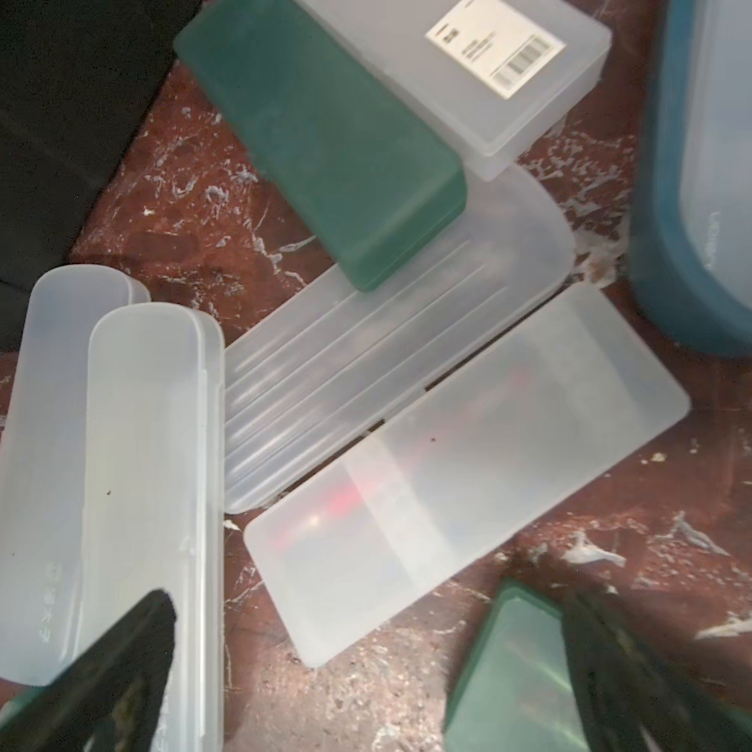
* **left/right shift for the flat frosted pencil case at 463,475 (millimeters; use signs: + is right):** 42
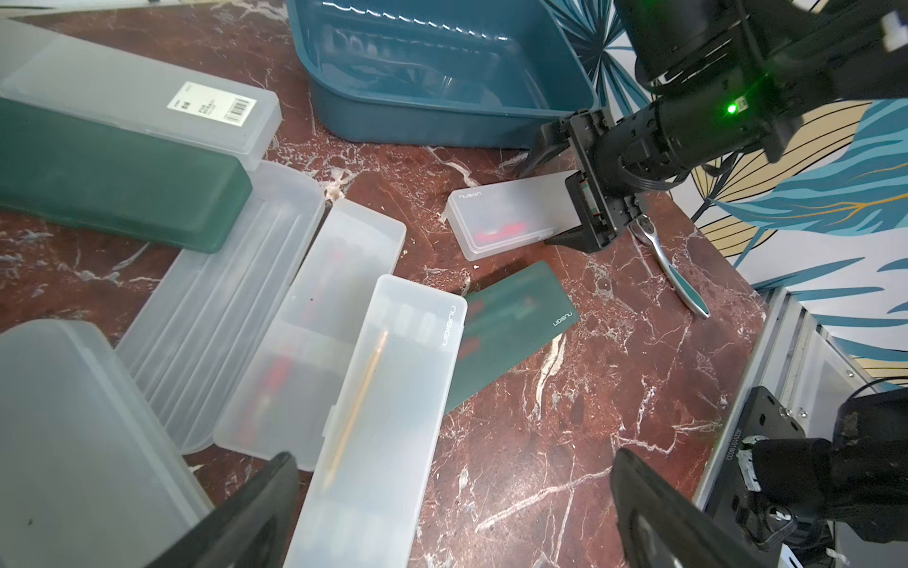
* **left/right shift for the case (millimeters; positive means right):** 59
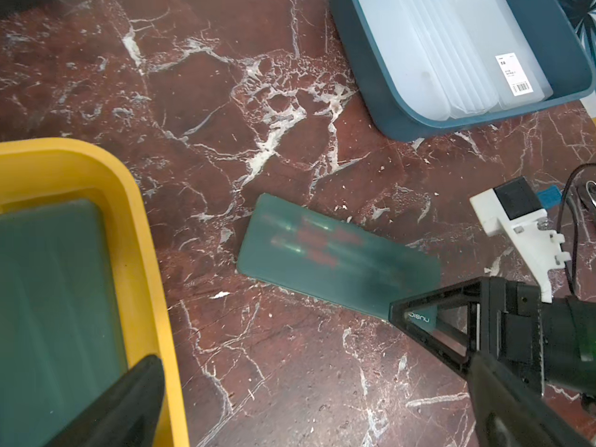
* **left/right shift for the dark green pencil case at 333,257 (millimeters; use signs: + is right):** 17
